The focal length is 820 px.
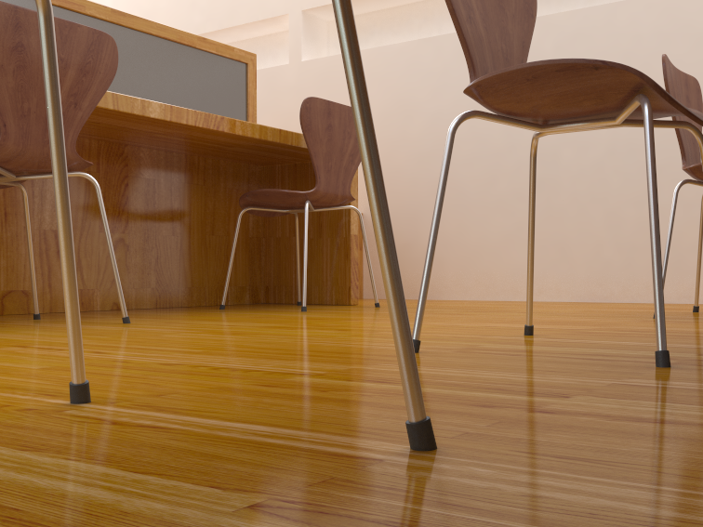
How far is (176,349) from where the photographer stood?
1.29 m

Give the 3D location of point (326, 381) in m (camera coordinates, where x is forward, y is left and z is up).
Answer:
(0.88, 0.03, -0.13)

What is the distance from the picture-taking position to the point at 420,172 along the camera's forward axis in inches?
150

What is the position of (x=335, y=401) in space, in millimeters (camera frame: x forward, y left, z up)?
(743, 15, -124)

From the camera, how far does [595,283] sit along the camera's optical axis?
332 centimetres

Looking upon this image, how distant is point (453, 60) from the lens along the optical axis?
12.2 feet

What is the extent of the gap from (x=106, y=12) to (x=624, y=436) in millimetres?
2658

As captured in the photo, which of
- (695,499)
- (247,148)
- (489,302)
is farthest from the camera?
(489,302)

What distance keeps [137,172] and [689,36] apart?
2114mm

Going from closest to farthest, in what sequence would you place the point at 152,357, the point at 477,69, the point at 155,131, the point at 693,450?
1. the point at 693,450
2. the point at 152,357
3. the point at 477,69
4. the point at 155,131

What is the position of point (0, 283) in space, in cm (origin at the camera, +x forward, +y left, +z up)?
(247, 103, -6)

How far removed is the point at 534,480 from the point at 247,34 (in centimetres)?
452

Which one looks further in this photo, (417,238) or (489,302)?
(417,238)

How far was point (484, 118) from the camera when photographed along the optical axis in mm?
1249

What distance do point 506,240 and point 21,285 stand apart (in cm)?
196

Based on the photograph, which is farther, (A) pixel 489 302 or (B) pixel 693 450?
(A) pixel 489 302

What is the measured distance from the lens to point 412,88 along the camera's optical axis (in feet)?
12.6

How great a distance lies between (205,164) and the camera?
3.13 metres

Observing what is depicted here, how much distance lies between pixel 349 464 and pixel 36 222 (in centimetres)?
229

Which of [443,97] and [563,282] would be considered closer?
[563,282]

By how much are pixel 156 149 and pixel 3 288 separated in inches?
29.1

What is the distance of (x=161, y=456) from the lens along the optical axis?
520 millimetres

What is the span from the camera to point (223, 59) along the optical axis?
10.8 feet
